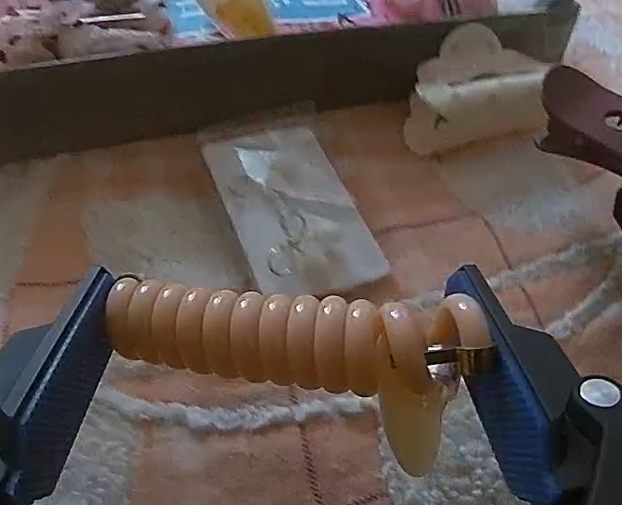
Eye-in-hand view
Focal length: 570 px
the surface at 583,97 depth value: 16.7 cm
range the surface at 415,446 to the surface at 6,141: 16.6 cm
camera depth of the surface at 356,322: 10.4 cm
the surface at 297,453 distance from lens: 13.7 cm
